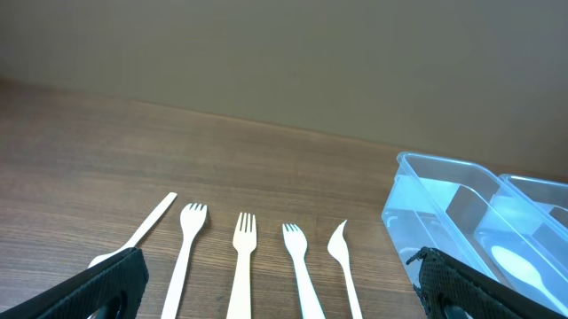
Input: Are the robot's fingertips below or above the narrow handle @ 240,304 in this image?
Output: In the image, the robot's fingertips are above the narrow handle @ 240,304.
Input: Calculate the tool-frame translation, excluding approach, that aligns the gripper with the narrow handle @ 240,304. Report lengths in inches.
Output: The gripper should go 1.5 inches left and 6.2 inches down.
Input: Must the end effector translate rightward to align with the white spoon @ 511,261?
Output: yes
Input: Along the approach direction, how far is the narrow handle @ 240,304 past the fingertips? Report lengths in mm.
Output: 104 millimetres more.
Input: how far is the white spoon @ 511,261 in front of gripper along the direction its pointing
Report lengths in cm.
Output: It's 18.9 centimetres.
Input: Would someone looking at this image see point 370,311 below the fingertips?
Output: Yes.
